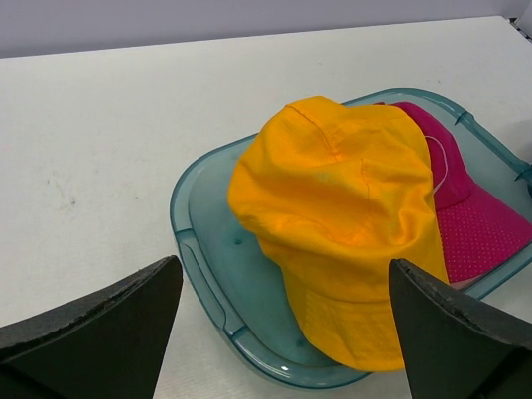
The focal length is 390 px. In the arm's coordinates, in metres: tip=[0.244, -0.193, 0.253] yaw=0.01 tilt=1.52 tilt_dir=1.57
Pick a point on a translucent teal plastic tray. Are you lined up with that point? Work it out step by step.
Translucent teal plastic tray: at (236, 282)
Going straight down, the gripper lands at: (265, 374)
Error right in the image ~ -0.032 m
Error up in the image ~ 0.107 m
Image right, in the arm's axes = (cos(yaw), sin(yaw)) = (cos(0.01), sin(0.01)) = (1.000, 0.010)
Image up, in the arm's axes = (-sin(yaw), cos(yaw)) = (-0.010, 1.000)
Move = error right * image right + error up * image up = -0.032 * (1.000, 0.010) + 0.107 * (-0.010, 1.000) = (-0.033, 0.107) m
Target = tip + move = (0.244, -0.193) + (-0.033, 0.107) = (0.211, -0.086) m
Distance to move = sqrt((-0.033)**2 + 0.107**2) = 0.112 m
Lined up (within 0.02 m)? 0.112 >= 0.02, so no
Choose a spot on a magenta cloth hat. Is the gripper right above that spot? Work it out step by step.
Magenta cloth hat: at (481, 229)
Going straight down, the gripper lands at: (265, 374)
Error right in the image ~ 0.190 m
Error up in the image ~ 0.131 m
Image right, in the arm's axes = (cos(yaw), sin(yaw)) = (cos(0.01), sin(0.01)) = (1.000, 0.010)
Image up, in the arm's axes = (-sin(yaw), cos(yaw)) = (-0.010, 1.000)
Move = error right * image right + error up * image up = 0.190 * (1.000, 0.010) + 0.131 * (-0.010, 1.000) = (0.189, 0.133) m
Target = tip + move = (0.244, -0.193) + (0.189, 0.133) = (0.433, -0.060) m
Distance to move = sqrt(0.189**2 + 0.133**2) = 0.231 m
Lined up (within 0.02 m)? 0.231 >= 0.02, so no
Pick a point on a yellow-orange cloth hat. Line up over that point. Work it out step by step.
Yellow-orange cloth hat: at (332, 186)
Going straight down, the gripper lands at: (265, 374)
Error right in the image ~ 0.038 m
Error up in the image ~ 0.115 m
Image right, in the arm's axes = (cos(yaw), sin(yaw)) = (cos(0.01), sin(0.01)) = (1.000, 0.010)
Image up, in the arm's axes = (-sin(yaw), cos(yaw)) = (-0.010, 1.000)
Move = error right * image right + error up * image up = 0.038 * (1.000, 0.010) + 0.115 * (-0.010, 1.000) = (0.037, 0.115) m
Target = tip + move = (0.244, -0.193) + (0.037, 0.115) = (0.281, -0.078) m
Distance to move = sqrt(0.037**2 + 0.115**2) = 0.121 m
Lined up before moving (within 0.02 m)? 0.121 >= 0.02, so no
